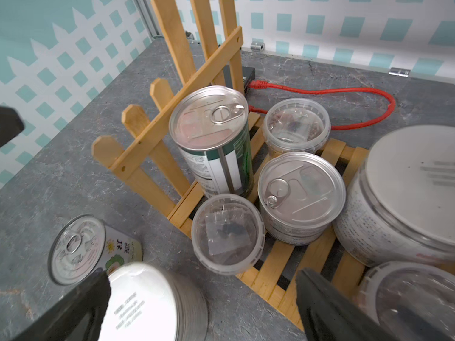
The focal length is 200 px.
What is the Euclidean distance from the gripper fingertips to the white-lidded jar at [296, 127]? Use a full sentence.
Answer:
The white-lidded jar at [296, 127] is located 20 centimetres from the end effector's fingertips.
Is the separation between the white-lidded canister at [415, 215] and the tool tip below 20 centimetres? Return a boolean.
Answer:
True
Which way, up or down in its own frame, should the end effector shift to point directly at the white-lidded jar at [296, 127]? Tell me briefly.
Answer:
It's up.
